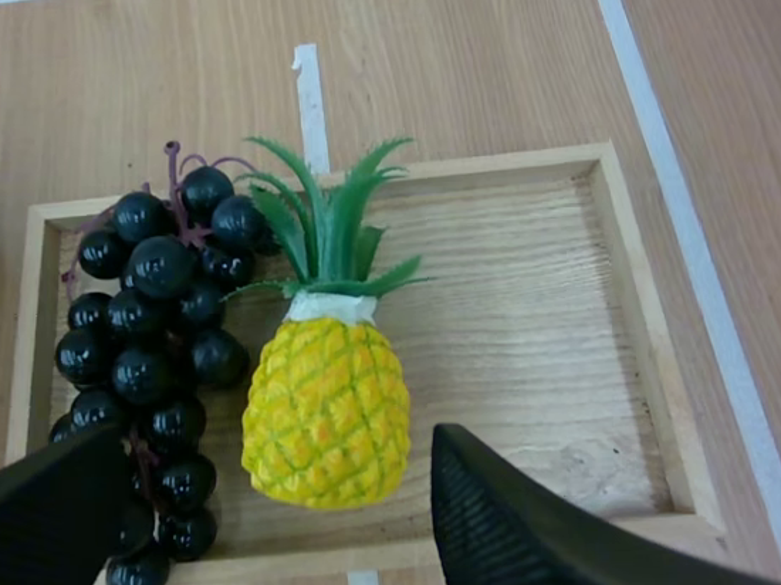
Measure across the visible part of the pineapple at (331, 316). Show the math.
Actual size ≈ 10.4 cm
Edges: (328, 509), (333, 191)
Size in the image = √((333 − 328)² + (509 − 191)²) = 318 px
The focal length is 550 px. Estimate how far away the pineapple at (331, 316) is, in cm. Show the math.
Distance = focal length × actual size / size in the image = 550 × 10.4 / 318 = 18.0 cm
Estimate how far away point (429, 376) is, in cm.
22.8
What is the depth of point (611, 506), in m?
0.209
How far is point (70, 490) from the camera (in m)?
0.094
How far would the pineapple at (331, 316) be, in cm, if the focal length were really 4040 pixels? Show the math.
Distance = focal length × actual size / size in the image = 4040 × 10.4 / 318 = 132.1 cm
